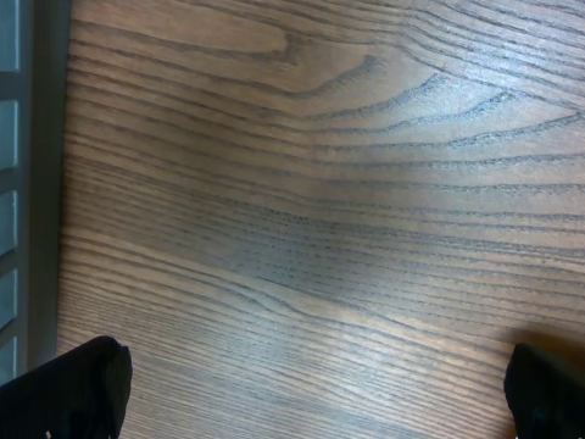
Q1. How far does the camera sit from the spot at 313,173, in mm?
A1. roughly 191 mm

Q2. Please compute the straight-line distance between the spot at 168,277 and the spot at 386,355. Measure in mm.
A2. roughly 128 mm

Q3. Need depth of the spot at 423,292 from the camera. Measure in mm.
A3. roughly 202 mm

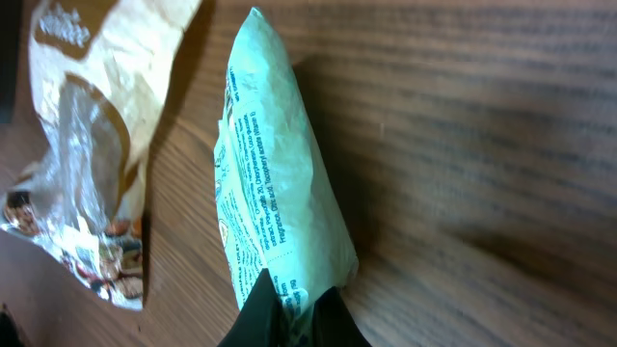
Q4. How far does the camera sit from the spot at 314,17, in mm?
A4. roughly 138 mm

Q5. Please compute the straight-line distance between the spot at 349,126 and the spot at 354,229. Measure in mm.
A5. roughly 44 mm

Q6. Need depth of the spot at 108,18 from the camera. Measure in mm.
A6. roughly 166 mm

